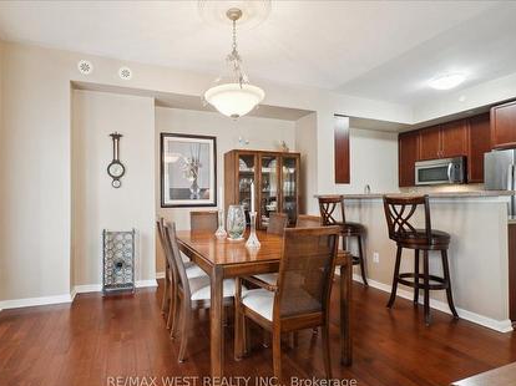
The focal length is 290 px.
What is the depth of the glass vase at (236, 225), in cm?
255.3
